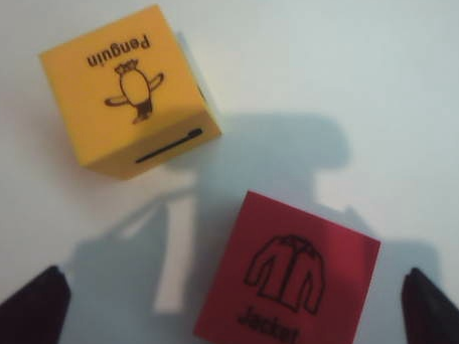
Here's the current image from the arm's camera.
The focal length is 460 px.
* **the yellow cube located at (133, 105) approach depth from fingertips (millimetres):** 86
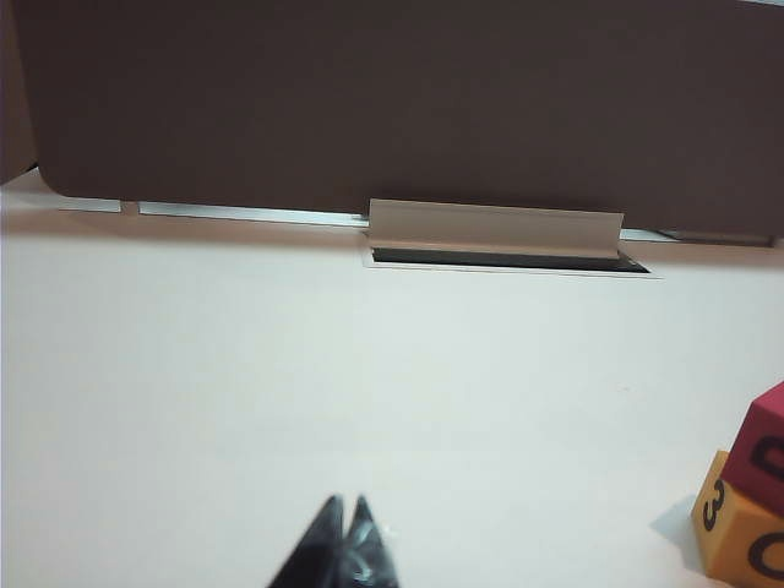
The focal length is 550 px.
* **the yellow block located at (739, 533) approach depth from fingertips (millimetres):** 133
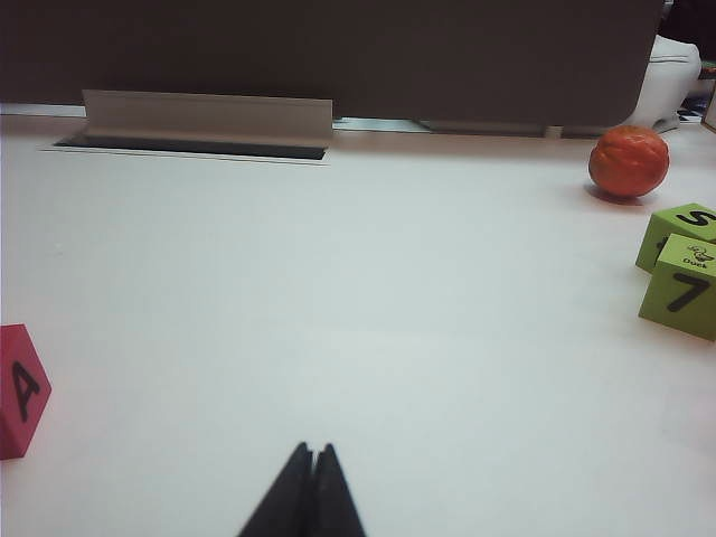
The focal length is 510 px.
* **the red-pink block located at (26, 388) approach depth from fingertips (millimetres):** 134
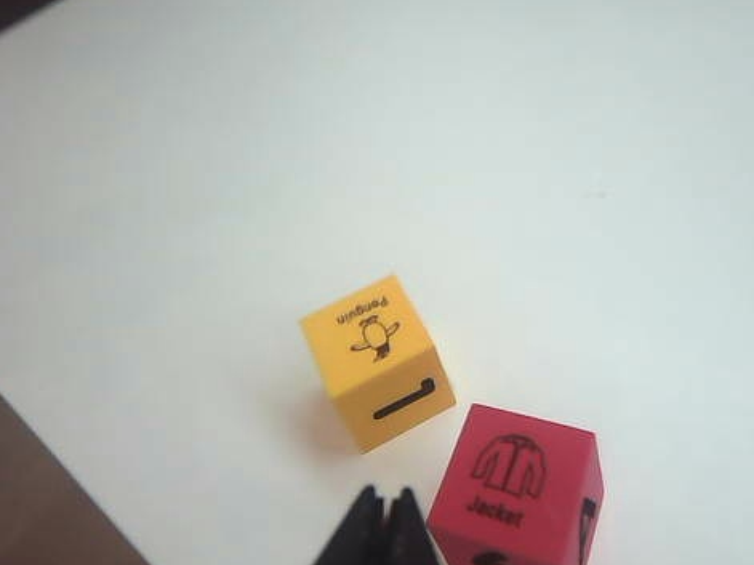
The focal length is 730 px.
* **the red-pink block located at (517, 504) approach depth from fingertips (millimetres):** 109
